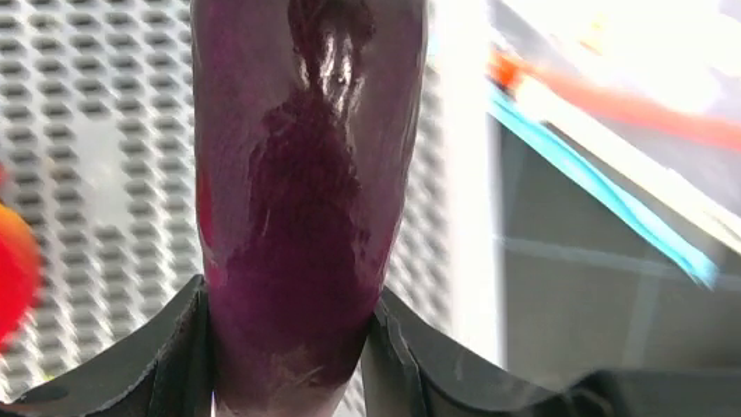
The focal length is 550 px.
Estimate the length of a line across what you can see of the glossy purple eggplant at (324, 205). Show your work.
Actual size ~ 3.8 cm
Endpoints: (197, 205), (401, 205)
Apparent size = 401 - 197 = 204 px
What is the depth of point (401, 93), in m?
0.09
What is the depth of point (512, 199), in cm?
30.1
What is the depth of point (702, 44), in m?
0.31
